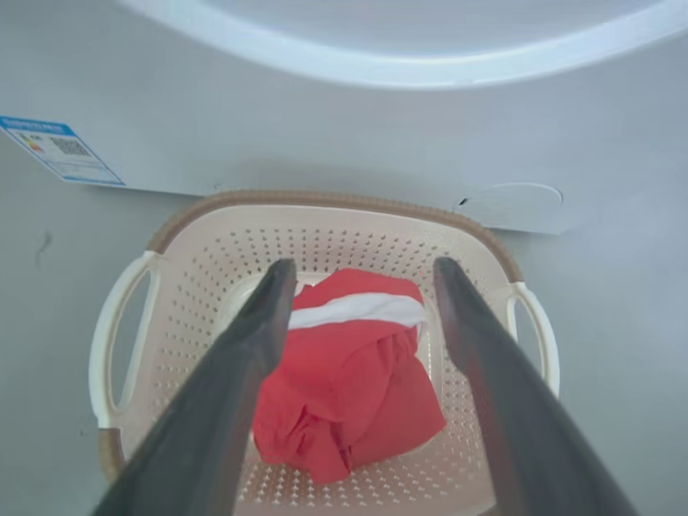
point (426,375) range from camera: 0.346 m
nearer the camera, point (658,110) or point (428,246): point (658,110)
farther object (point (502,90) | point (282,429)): point (282,429)
